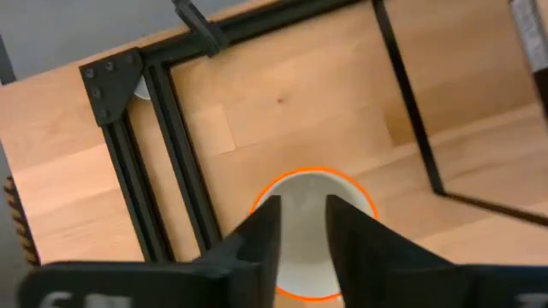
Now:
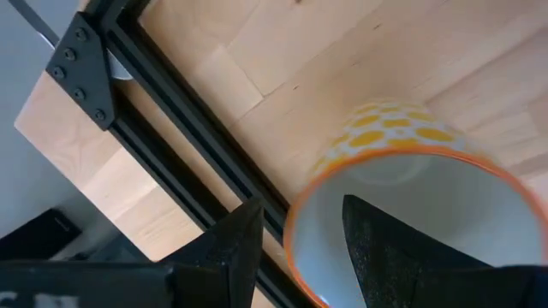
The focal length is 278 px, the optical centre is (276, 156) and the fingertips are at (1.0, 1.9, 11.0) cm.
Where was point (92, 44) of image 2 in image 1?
[134, 67]
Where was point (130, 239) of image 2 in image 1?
[35, 240]
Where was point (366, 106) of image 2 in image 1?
[296, 173]
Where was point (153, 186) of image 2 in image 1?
[107, 189]
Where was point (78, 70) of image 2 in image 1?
[108, 78]
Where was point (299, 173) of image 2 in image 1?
[239, 210]
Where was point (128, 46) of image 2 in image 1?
[160, 80]
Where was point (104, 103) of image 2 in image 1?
[115, 107]
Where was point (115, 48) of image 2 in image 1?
[149, 77]
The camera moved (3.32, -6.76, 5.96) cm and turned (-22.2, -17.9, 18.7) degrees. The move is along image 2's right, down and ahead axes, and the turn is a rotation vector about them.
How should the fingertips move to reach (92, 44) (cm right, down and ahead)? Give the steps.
Match in image 1: (134, 67)
Lens distortion: small
Without the rotation = (134, 67) rotated by (22.2, 17.9, -18.7) degrees = (176, -8)
Parallax in x = 176 − 92 = 84 px
Pixels from centre = 176 − 276 = -100 px
Depth = (focal length × move right − pixels from centre × move ahead) / parallax = (278 × 3.32 − (-100) × 5.96) / 84 = (922.96 − (-596)) / 84 = 1518.96 / 84 = 18.1 cm
Right of the camera ≈ -12.1 cm
Down from the camera ≈ -7.5 cm
Offset = (right, down, depth) − fingertips = (-12.1, -7.5, 18.1) − (1.0, 1.9, 11.0) = (-13.1, -9.4, 7.1) cm
Would closing now pinch that exact spot? no
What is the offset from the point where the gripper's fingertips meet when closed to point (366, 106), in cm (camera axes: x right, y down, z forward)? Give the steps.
Match in image 1: (296, 173)
Lens distortion: small
Without the rotation = (296, 173) rotated by (22.2, 17.9, -18.7) degrees = (378, 35)
Parallax in y = 35 − 106 = -71 px
Pixels from centre = 35 − 156 = -121 px
Depth = (focal length × move down − pixels from centre × move ahead) / parallax = (278 × (-6.76) − (-121) × 5.96) / (-71) = (-1879.28 − (-721.16)) / (-71) = -1158.12 / (-71) = 16.3 cm
Right of the camera = (x − centre x) × depth / focal length = (366 − 276) × 16.3 / 278 = 5.3 cm
Down from the camera = (y − centre y) × depth / focal length = (106 − 156) × 16.3 / 278 = -2.9 cm
Offset = (right, down, depth) − fingertips = (5.3, -2.9, 16.3) − (1.0, 1.9, 11.0) = (4.3, -4.8, 5.3) cm
Would closing now pinch that exact spot? no
